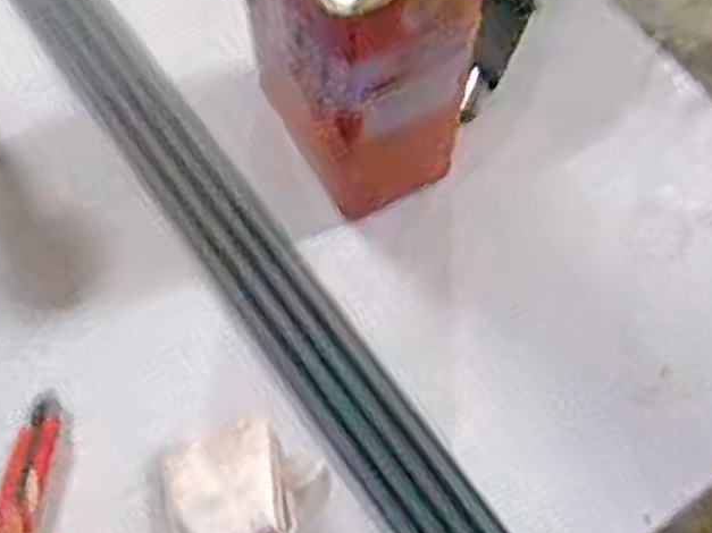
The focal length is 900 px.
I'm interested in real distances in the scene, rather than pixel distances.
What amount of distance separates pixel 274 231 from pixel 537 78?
33.6 centimetres

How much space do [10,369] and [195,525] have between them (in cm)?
20.0

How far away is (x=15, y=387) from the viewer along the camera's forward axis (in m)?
0.663

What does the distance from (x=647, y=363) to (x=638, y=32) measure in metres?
0.303

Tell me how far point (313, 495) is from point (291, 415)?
60mm

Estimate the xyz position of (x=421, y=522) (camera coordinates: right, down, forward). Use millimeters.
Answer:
(45, 177, 613)

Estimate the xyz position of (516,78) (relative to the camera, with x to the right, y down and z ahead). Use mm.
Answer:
(156, -182, 897)

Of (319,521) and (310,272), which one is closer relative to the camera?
(319,521)

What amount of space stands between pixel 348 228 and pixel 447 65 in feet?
0.593

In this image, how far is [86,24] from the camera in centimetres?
79.5

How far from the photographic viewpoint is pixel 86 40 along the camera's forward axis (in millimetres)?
789

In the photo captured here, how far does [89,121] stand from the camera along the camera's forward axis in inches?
29.95

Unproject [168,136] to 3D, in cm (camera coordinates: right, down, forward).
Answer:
(-15.5, -10.6, 74.8)

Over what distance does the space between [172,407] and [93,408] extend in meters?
0.057

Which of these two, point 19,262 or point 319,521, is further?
point 19,262

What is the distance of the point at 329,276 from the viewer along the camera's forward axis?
2.278ft

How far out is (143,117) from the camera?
29.82 inches

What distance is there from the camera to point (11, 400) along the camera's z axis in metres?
0.657

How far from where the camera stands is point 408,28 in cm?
54.3

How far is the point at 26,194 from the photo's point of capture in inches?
29.18
